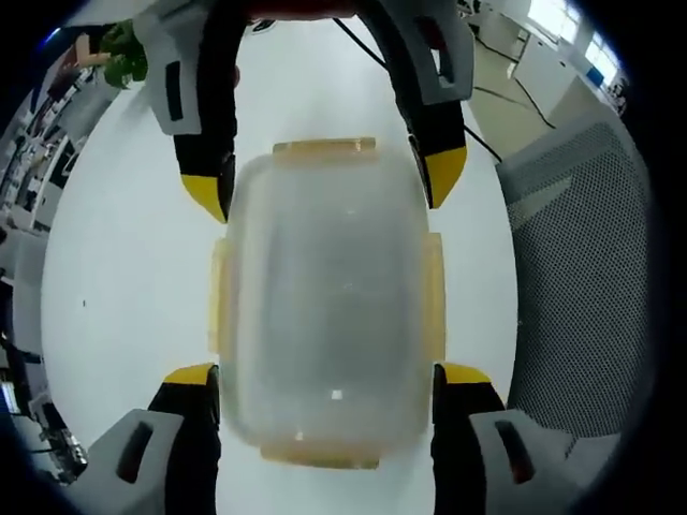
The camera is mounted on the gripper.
The distance from the camera to the point at [261, 227] is 0.137 meters.
The distance from the camera to the point at [342, 68] is 0.245 meters.
The distance from the camera to the point at [446, 383] is 0.082 meters.
The distance from the camera to the point at [280, 178] is 0.142 meters.
The distance from the camera to the point at [494, 245] is 0.172 meters.
The distance from the camera to the point at [520, 244] is 0.192 meters.
Between the point at [342, 68] and the point at [261, 227], the distance is 0.288 meters.
Measured point to point, the point at [280, 178] and the point at [520, 244] are 0.250 meters apart.
